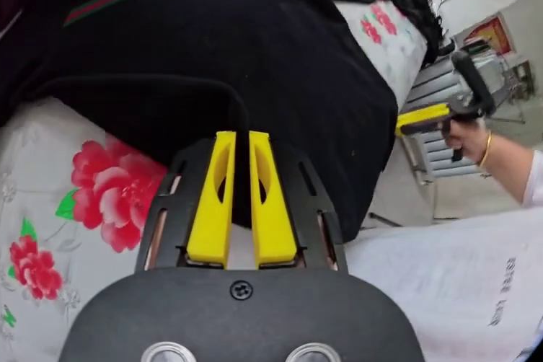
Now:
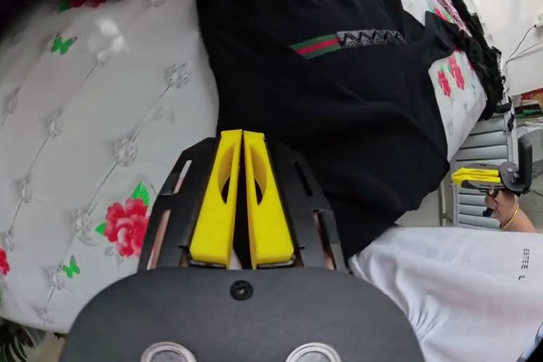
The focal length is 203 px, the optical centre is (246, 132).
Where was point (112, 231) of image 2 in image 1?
[19, 272]
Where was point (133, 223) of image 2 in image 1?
[32, 262]
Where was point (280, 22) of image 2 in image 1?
[139, 4]
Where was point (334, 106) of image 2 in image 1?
[210, 75]
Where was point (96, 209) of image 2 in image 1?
[2, 252]
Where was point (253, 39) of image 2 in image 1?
[105, 29]
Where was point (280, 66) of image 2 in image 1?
[137, 49]
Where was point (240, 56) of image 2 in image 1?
[91, 51]
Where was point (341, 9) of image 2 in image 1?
out of view
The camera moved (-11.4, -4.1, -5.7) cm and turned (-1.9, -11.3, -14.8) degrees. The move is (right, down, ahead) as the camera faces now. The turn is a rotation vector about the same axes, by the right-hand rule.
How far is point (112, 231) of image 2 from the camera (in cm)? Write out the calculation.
In image 1: (19, 272)
Lens distortion: too large to triangulate
Depth ≈ 23.8 cm
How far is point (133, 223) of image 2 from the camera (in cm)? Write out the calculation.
In image 1: (32, 262)
Lens distortion: too large to triangulate
Depth ≈ 24.6 cm
